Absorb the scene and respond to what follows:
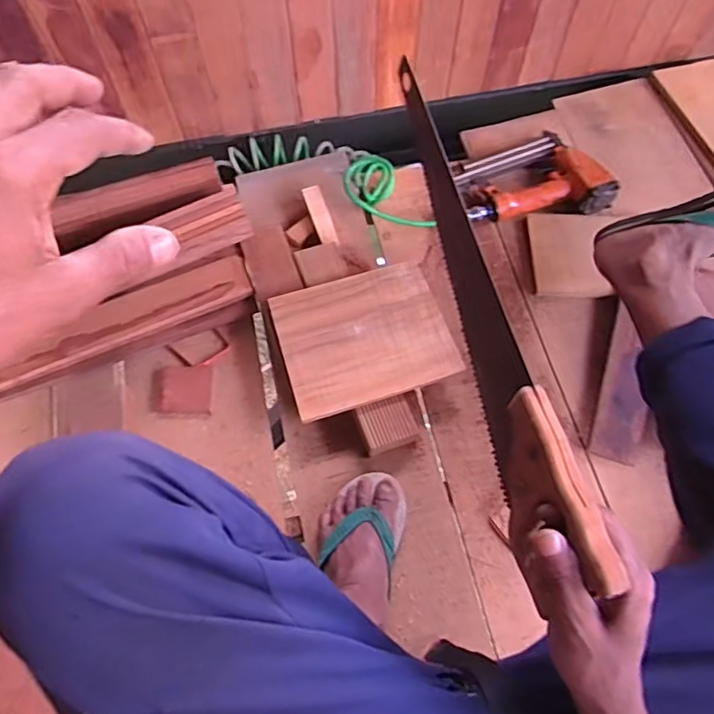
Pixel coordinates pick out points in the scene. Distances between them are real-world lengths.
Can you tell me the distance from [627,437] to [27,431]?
2.671 feet

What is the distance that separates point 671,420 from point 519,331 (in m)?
0.293

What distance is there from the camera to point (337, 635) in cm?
40.0

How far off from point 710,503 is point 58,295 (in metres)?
0.580

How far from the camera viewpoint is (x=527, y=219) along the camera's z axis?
0.890m

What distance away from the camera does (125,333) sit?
2.660 ft

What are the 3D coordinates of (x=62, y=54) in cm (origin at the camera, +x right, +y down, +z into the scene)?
(-41.2, -42.3, 80.1)

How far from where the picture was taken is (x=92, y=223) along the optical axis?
818mm

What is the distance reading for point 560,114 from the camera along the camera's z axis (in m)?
1.004

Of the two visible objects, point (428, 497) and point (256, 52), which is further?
point (256, 52)

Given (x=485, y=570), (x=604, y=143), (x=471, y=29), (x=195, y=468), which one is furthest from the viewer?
(x=604, y=143)

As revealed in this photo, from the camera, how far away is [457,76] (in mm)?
963

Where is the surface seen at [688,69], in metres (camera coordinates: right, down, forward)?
(0.542, -0.471, 0.939)

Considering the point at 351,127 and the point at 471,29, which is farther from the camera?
the point at 351,127

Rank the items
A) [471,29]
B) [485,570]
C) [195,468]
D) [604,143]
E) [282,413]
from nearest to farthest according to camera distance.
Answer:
1. [195,468]
2. [485,570]
3. [282,413]
4. [471,29]
5. [604,143]

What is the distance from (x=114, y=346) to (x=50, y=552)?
0.551 metres

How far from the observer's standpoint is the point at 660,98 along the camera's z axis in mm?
971

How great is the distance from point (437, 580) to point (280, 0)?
799mm

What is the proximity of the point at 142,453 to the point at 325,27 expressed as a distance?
28.86 inches

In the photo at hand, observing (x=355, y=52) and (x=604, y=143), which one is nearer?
(x=355, y=52)

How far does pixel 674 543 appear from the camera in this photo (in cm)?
68.7

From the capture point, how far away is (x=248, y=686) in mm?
354

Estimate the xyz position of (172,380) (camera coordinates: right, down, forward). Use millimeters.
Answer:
(-260, 33, 806)
